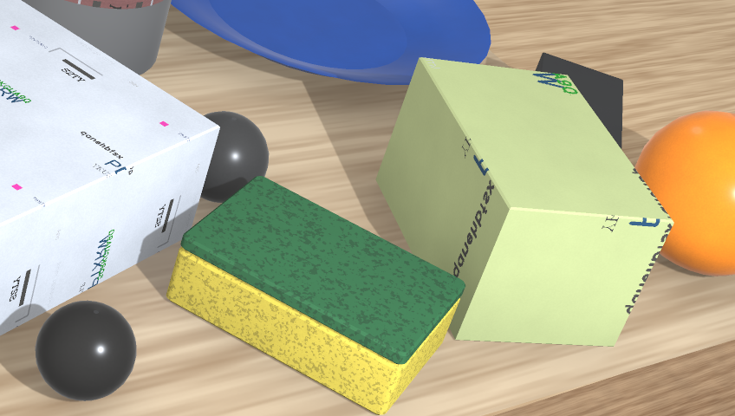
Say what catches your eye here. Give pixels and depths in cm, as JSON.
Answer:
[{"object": "ball", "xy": [86, 350], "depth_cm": 53.1}]

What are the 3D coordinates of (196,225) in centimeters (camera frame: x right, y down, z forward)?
(-6.7, 0.7, 60.5)

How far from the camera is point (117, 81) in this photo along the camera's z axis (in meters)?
0.630

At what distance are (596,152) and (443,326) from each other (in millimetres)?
112

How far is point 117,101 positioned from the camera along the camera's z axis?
617 millimetres

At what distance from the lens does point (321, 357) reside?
0.592m

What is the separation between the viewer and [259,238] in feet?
2.003

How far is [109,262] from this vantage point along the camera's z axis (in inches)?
23.92

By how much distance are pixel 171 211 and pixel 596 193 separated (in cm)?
17.5

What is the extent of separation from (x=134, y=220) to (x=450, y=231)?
0.137 m

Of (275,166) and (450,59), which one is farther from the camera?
(450,59)

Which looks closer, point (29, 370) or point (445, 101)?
point (29, 370)

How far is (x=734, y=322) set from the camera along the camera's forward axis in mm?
727

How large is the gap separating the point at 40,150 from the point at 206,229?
0.073 m

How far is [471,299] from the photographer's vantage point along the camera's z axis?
0.638m

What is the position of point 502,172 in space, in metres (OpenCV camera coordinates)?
(0.055, -0.015, 0.635)

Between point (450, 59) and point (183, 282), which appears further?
point (450, 59)

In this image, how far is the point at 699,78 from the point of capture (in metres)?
0.956
